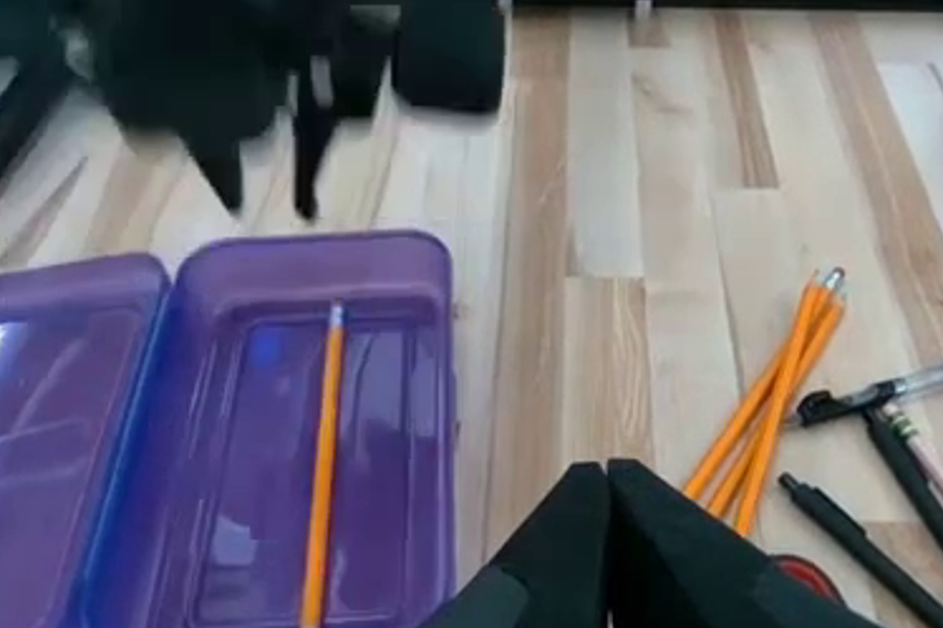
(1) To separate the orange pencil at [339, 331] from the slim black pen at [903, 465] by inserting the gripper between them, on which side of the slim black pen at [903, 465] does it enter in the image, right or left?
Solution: Left.
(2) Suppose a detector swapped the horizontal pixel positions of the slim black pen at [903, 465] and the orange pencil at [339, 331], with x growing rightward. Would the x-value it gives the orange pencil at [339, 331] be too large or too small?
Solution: Too large.
